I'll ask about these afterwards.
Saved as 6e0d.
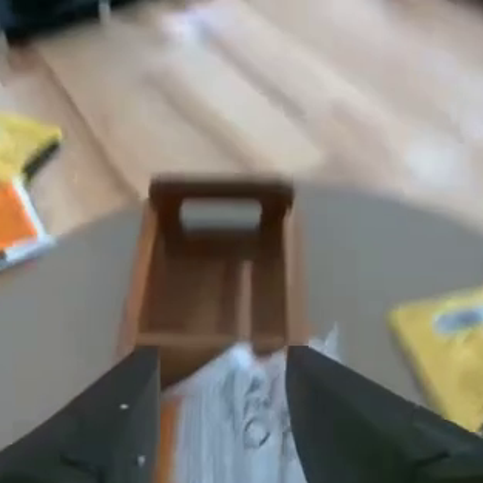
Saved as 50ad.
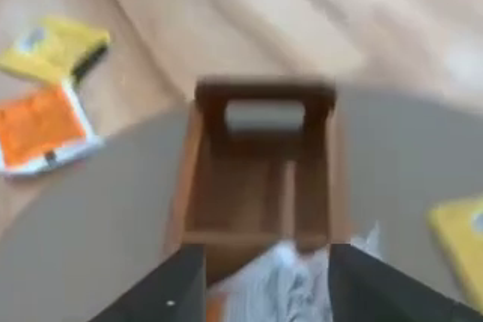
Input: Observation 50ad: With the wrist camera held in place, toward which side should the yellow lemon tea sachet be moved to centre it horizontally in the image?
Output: Right
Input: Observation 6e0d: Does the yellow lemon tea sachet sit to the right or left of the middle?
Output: Left
